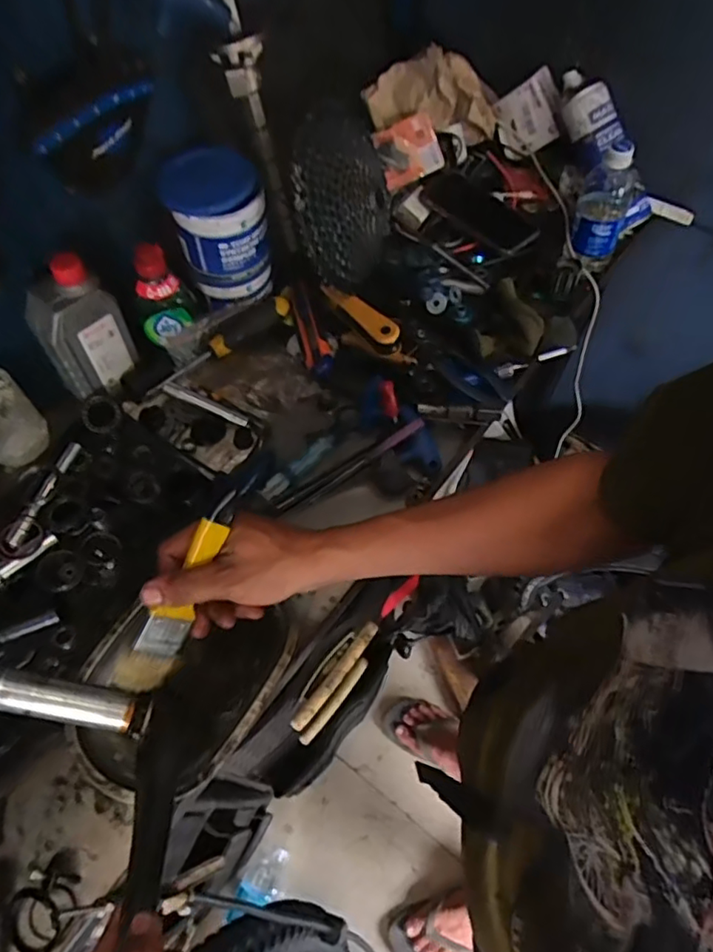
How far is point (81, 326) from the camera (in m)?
0.596
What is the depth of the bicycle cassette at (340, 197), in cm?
65.1
